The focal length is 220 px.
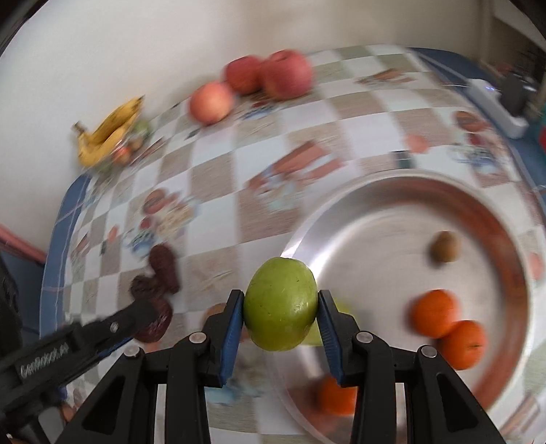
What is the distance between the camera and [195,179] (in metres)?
0.264

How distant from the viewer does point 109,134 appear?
34.3cm

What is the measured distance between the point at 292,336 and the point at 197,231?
16.8 cm

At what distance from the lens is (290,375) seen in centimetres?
12.7

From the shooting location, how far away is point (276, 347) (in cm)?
9.9

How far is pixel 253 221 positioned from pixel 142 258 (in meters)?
0.157

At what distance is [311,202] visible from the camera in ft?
0.666

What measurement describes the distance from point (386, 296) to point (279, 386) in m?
0.103

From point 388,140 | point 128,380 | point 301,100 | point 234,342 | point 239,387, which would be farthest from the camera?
point 301,100

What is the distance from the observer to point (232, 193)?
0.236m

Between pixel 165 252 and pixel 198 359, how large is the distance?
16.5 centimetres

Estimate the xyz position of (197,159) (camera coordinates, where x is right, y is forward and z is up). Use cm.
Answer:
(-10.0, 27.9, 8.5)

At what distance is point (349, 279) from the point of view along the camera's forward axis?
0.163 metres

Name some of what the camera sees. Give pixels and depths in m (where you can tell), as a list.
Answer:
- small brown fruit (444, 245): 0.133 m
- white power strip (497, 105)
- green fruit (280, 303): 0.097 m

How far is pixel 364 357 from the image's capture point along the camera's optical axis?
64mm

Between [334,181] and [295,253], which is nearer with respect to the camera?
[295,253]

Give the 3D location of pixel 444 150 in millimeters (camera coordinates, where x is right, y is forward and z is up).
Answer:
(183, 178, 82)

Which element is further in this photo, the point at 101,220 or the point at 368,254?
the point at 101,220
